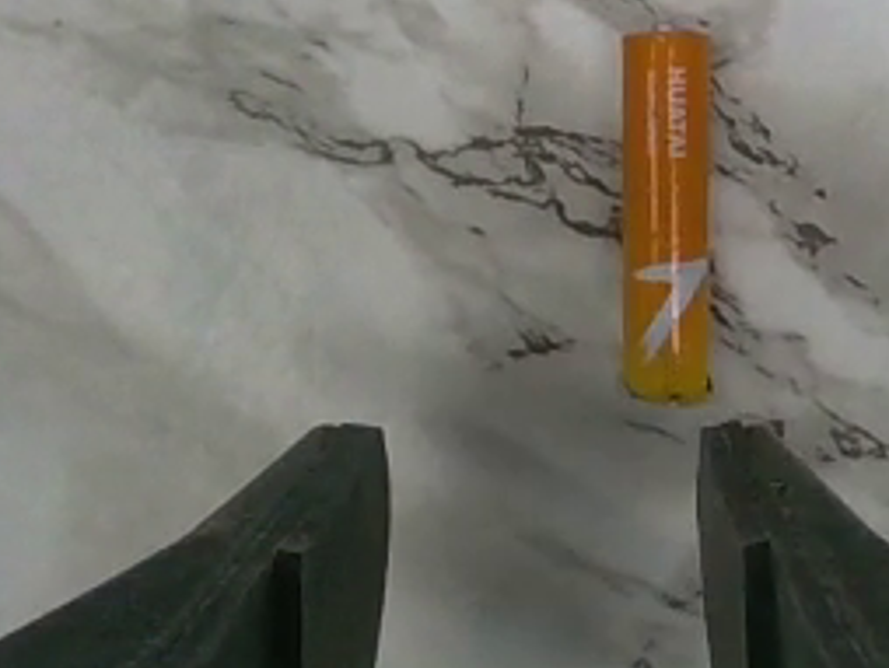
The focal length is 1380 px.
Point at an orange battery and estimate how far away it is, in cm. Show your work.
Location: (663, 264)
Edge pixels: (666, 29), (666, 403)
Size in the image = 403 − 29 = 374 px
Actual size ≈ 4.3 cm
Distance from the camera = focal length × actual size ÷ size in the image = 1380 × 4.3 ÷ 374 = 15.9 cm
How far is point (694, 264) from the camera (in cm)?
16.0
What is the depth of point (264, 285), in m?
0.171
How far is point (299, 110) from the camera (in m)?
0.168
